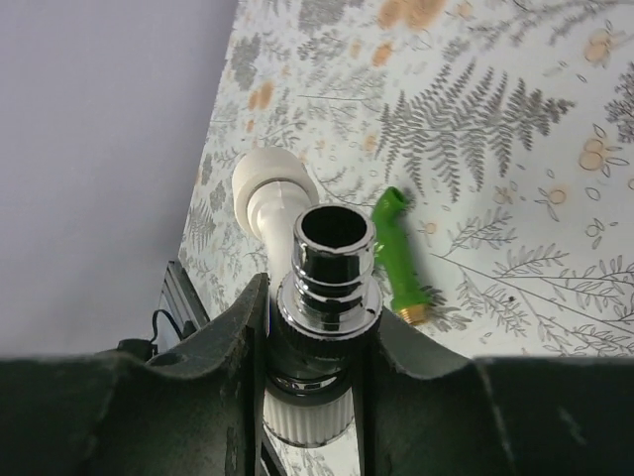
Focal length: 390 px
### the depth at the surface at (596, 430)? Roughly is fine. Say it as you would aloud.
Three centimetres.

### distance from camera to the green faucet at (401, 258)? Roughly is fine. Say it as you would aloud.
Twenty-nine centimetres.

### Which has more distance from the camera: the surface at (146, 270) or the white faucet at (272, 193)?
The surface at (146, 270).

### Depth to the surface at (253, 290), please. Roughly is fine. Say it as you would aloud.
Thirteen centimetres.

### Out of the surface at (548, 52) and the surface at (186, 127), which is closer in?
The surface at (548, 52).

